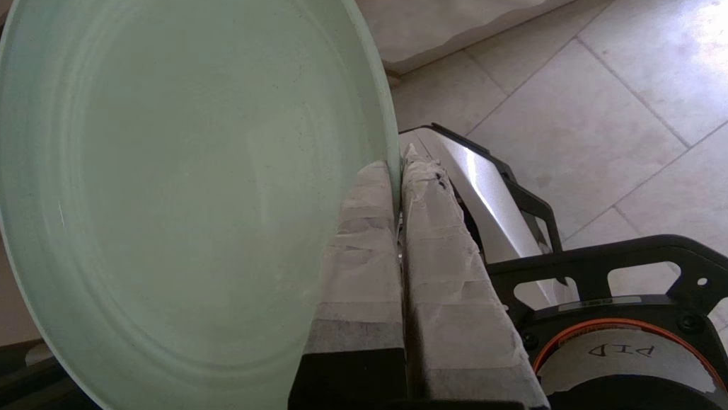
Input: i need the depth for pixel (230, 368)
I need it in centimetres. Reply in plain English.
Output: The estimated depth of pixel (230, 368) from the camera is 21 centimetres.
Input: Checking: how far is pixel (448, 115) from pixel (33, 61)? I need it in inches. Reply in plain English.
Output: Straight-line distance, pixel (448, 115) to pixel (33, 61): 38 inches.
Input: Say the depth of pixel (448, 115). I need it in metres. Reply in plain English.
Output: The camera sees pixel (448, 115) at a depth of 1.07 metres.
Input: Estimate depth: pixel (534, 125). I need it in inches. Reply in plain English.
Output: Relative to the camera, pixel (534, 125) sits at a depth of 40 inches.
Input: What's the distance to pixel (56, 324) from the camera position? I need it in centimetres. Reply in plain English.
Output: Looking through the camera, pixel (56, 324) is about 20 centimetres away.
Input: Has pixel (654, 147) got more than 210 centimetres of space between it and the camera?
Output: no
